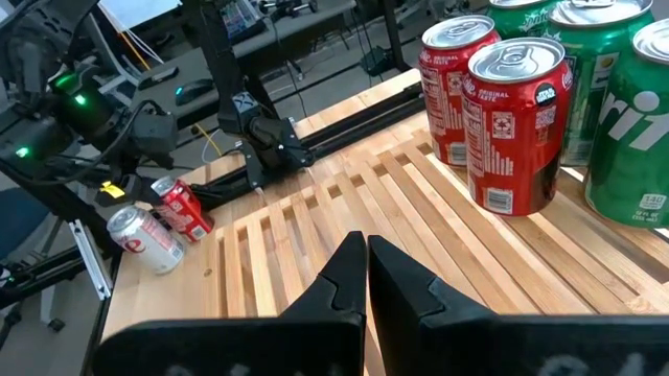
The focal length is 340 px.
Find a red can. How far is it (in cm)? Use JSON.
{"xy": [191, 222], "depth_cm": 60.9}
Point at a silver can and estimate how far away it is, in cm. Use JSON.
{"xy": [138, 233], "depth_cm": 53.9}
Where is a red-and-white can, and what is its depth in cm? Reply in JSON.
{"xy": [516, 83], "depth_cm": 19.6}
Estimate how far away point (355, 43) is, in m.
3.34
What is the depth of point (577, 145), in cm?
26.2
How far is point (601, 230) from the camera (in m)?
0.24
